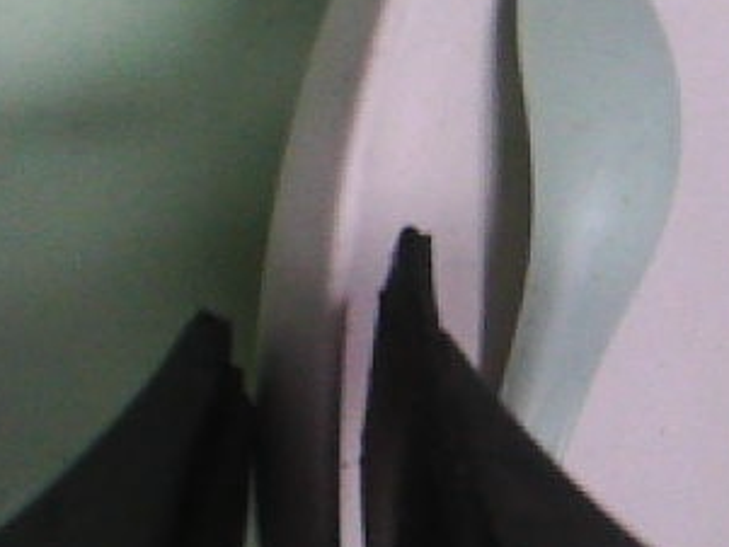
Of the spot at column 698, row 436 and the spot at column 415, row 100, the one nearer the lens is the spot at column 415, row 100.
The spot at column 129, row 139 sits 15 centimetres from the camera.
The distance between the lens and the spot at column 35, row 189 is 14 centimetres.
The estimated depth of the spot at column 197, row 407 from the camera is 10 centimetres.
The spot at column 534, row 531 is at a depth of 8 centimetres.
